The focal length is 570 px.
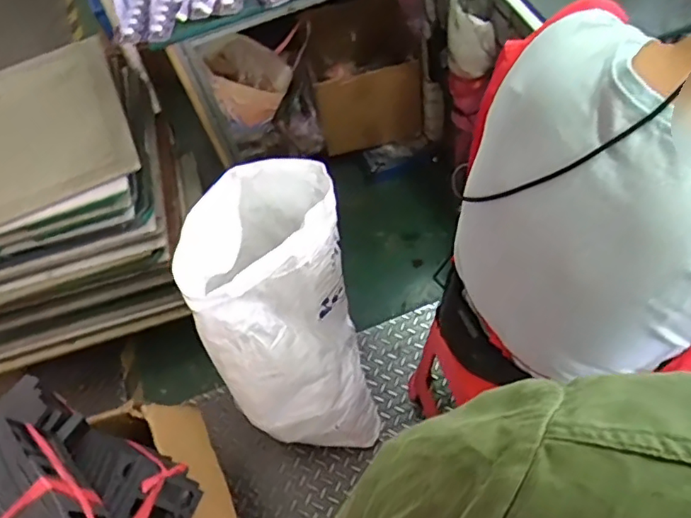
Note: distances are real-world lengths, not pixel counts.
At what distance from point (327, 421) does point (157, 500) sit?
40.9cm

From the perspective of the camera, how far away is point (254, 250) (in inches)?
50.93

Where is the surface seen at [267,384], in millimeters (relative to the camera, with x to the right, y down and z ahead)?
(-156, 253, 1147)

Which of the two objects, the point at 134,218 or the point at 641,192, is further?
the point at 134,218

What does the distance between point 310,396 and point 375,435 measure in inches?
12.46

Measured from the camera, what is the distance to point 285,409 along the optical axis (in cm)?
123.3

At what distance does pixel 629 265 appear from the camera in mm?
516

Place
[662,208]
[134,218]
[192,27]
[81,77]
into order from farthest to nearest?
[81,77] > [134,218] > [192,27] > [662,208]

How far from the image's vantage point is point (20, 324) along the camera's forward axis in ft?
5.021

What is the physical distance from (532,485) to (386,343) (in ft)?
4.698

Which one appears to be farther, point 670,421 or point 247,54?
point 247,54

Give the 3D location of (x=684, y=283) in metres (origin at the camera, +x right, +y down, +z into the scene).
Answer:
(0.300, 0.022, 0.503)

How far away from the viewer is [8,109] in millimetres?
1488

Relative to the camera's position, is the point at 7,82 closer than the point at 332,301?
No

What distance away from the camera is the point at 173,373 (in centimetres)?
164.3

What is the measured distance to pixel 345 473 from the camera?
1.443 metres

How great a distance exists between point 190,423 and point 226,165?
710 mm

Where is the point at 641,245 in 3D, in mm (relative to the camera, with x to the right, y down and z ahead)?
(261, -12, 503)

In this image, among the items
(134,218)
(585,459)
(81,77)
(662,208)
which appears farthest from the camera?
(81,77)

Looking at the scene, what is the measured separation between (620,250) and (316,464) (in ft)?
3.711

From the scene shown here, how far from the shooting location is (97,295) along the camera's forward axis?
1533mm

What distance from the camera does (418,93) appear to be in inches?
64.32

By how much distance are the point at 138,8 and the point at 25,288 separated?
30.45 inches
